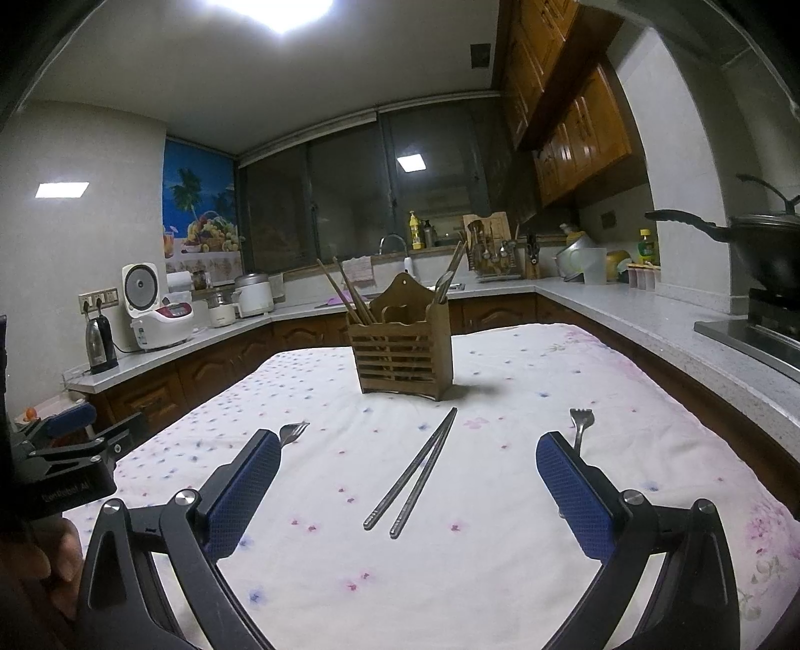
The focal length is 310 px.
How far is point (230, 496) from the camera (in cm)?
6.6
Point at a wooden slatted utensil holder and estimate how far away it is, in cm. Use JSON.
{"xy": [403, 358], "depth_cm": 45.1}
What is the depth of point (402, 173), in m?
2.004
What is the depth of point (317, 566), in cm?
17.3
